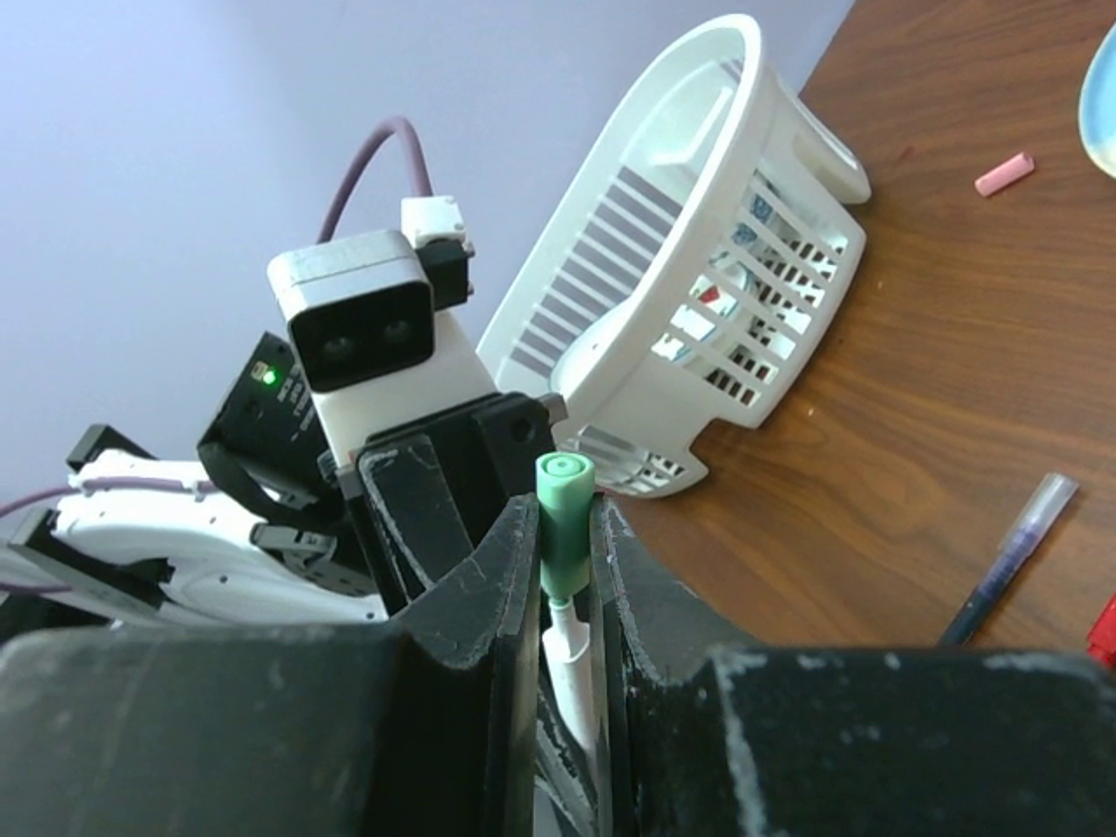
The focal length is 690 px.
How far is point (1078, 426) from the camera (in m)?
0.323
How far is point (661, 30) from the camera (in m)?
0.714
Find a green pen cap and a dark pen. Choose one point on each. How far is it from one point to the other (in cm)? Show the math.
Green pen cap: at (562, 506), depth ~ 13.4 cm
Dark pen: at (1010, 562), depth ~ 31.4 cm
Gap across the image ~ 21.0 cm
Depth gap = 31.4 - 13.4 = 18.0 cm
Straight-line distance = sqrt(gap across the image**2 + depth gap**2) = sqrt(21.0**2 + 18.0**2) = 27.7 cm
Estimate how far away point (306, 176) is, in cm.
66.7
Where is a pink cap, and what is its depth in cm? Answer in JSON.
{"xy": [1003, 171], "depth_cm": 42.2}
